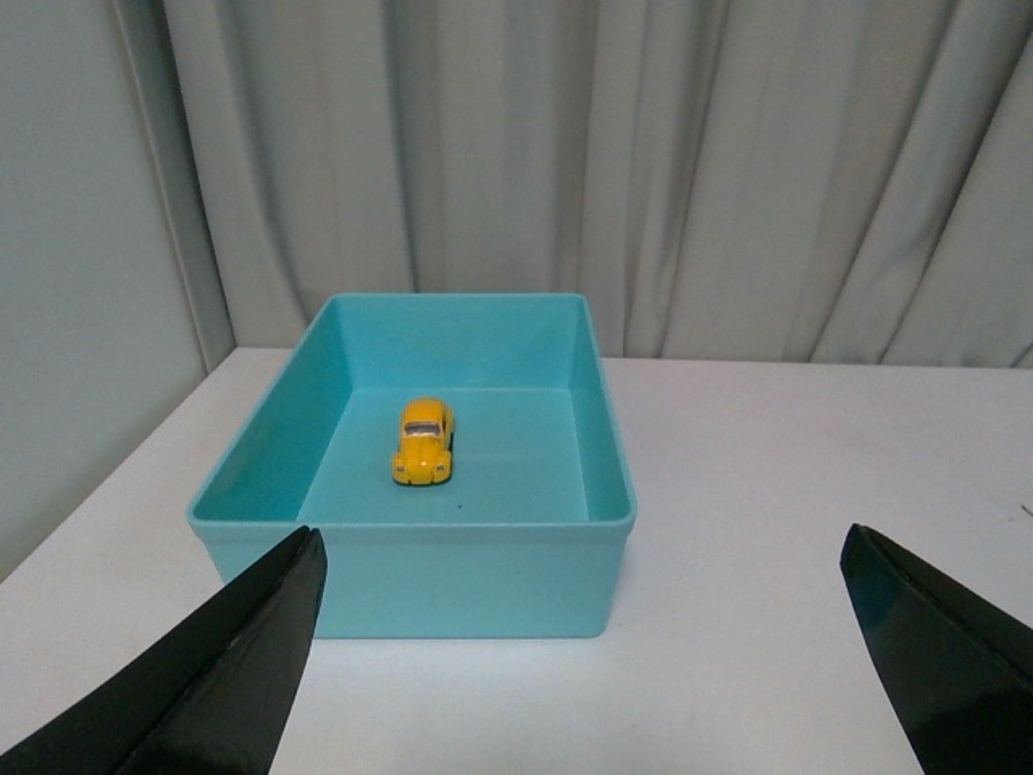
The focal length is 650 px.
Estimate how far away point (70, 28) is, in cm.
46.3
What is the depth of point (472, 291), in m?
0.640
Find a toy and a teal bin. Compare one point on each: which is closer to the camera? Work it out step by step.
Toy: pixel (422, 460), depth: about 49.8 cm
Teal bin: pixel (543, 410), depth: about 61.1 cm
Comparison: 49.8 < 61.1
Closer: toy
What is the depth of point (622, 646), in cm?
38.7
